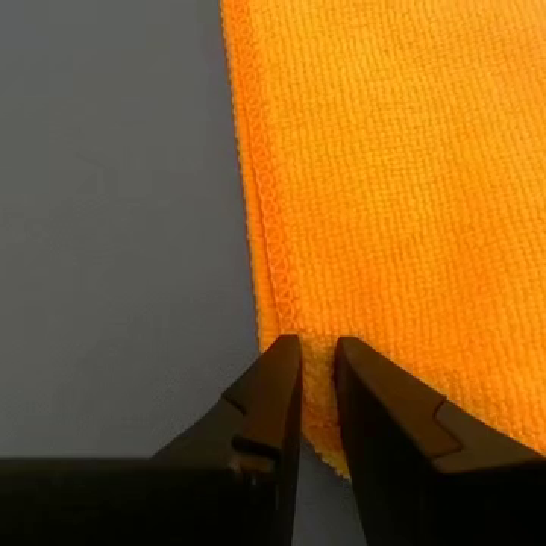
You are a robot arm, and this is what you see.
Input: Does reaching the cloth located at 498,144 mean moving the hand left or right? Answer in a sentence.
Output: Aligning the TCP with the cloth located at 498,144 requires a shift to the right.
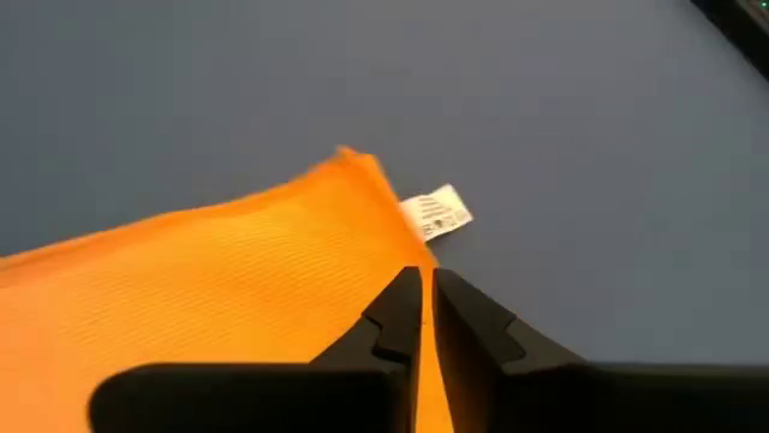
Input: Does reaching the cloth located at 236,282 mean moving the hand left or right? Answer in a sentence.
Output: Aligning the TCP with the cloth located at 236,282 requires a shift to the left.
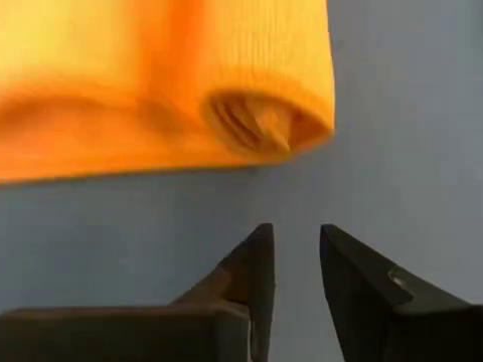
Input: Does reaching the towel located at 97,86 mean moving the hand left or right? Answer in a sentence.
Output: Aligning the TCP with the towel located at 97,86 requires a shift to the left.
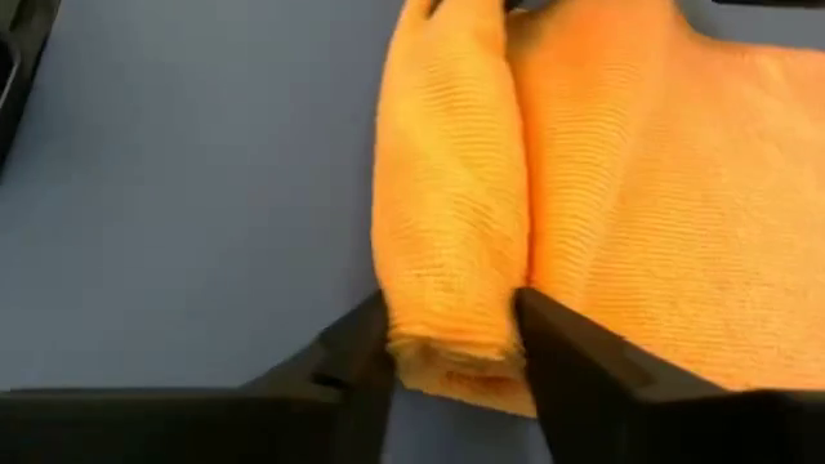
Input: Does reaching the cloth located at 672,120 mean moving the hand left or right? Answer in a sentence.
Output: Aligning the TCP with the cloth located at 672,120 requires a shift to the right.
